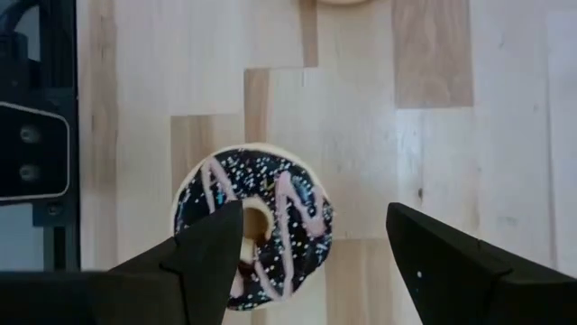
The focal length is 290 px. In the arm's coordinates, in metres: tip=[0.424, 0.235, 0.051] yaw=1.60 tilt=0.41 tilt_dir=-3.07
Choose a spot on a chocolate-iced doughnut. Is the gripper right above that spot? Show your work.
Chocolate-iced doughnut: at (274, 226)
Where the gripper would land: (313, 206)
Offset right in the image ≈ -0.018 m
Offset up in the image ≈ -0.009 m
Image right, in the arm's axes = (cos(yaw), sin(yaw)) = (cos(1.60), sin(1.60)) = (-0.029, 1.000)
Image up, in the arm's axes = (-sin(yaw), cos(yaw)) = (-1.000, -0.029)
Move = offset right × image right + offset up × image up = -0.018 × (-0.029, 1.000) + (-0.009) × (-1.000, -0.029) = (0.010, -0.018) m
Target = tip + move = (0.424, 0.235) + (0.010, -0.018) = (0.434, 0.217) m
Distance to move = √(0.010² + (-0.018)²) = 0.021 m
Lined up (within 0.02 m)? 0.021 ≥ 0.02, so no
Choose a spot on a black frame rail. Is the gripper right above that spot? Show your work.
Black frame rail: at (36, 144)
Where the gripper would land: (313, 206)
Offset right in the image ≈ -0.131 m
Offset up in the image ≈ 0.029 m
Image right, in the arm's axes = (cos(yaw), sin(yaw)) = (cos(1.60), sin(1.60)) = (-0.029, 1.000)
Image up, in the arm's axes = (-sin(yaw), cos(yaw)) = (-1.000, -0.029)
Move = offset right × image right + offset up × image up = -0.131 × (-0.029, 1.000) + 0.029 × (-1.000, -0.029) = (-0.025, -0.132) m
Target = tip + move = (0.424, 0.235) + (-0.025, -0.132) = (0.399, 0.103) m
Distance to move = √((-0.025)² + (-0.132)²) = 0.134 m
Lined up (within 0.02 m)? 0.134 ≥ 0.02, so no
